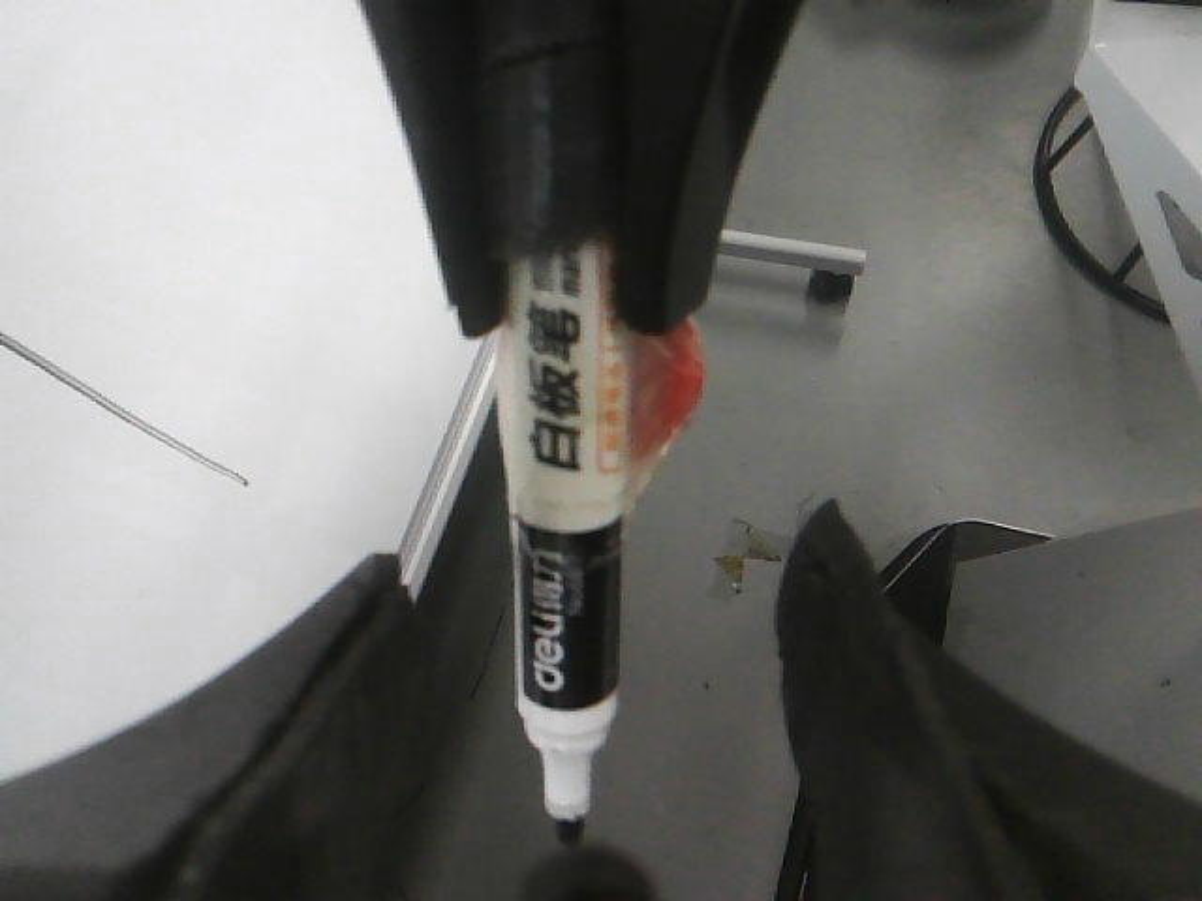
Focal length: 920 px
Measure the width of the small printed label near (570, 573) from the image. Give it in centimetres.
About 1.2 centimetres.
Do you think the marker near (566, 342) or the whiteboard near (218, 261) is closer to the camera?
Closer: the marker
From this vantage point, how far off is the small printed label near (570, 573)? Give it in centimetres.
Roughly 10.9 centimetres.
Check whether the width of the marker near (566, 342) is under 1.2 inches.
Yes
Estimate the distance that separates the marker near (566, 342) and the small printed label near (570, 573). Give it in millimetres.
That's roughly 29 millimetres.
